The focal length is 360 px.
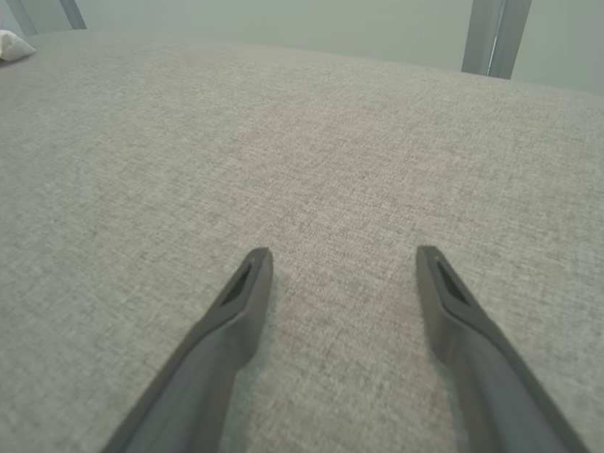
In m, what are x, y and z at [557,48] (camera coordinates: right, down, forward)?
(0.316, -0.222, 0.414)

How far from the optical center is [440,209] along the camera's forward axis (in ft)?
0.40

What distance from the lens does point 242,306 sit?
84 mm

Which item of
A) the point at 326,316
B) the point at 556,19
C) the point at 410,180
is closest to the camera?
the point at 326,316

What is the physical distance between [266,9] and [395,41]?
0.23 m

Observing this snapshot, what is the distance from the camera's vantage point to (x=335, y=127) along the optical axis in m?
0.17

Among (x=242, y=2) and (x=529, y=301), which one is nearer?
(x=529, y=301)

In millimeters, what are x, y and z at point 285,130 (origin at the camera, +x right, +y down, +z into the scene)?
(-7, -47, 174)

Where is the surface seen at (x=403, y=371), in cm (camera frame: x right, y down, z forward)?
(2.5, 3.5, 8.5)

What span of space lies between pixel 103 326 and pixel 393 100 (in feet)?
0.54

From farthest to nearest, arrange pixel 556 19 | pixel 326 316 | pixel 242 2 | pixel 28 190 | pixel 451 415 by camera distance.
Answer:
pixel 242 2, pixel 556 19, pixel 28 190, pixel 326 316, pixel 451 415

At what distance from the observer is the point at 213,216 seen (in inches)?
5.29

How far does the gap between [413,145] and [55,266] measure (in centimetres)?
14.4

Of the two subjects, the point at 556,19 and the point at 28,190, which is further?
the point at 556,19

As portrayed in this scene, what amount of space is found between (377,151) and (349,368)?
0.314ft

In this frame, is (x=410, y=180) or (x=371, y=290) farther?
(x=410, y=180)

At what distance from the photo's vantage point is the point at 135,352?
0.328 ft

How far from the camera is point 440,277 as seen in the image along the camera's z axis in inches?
3.51

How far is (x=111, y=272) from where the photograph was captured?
122 millimetres

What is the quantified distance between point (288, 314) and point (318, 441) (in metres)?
0.03

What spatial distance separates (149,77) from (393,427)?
10.11 inches

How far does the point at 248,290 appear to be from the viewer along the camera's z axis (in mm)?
90

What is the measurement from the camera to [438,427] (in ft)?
0.25
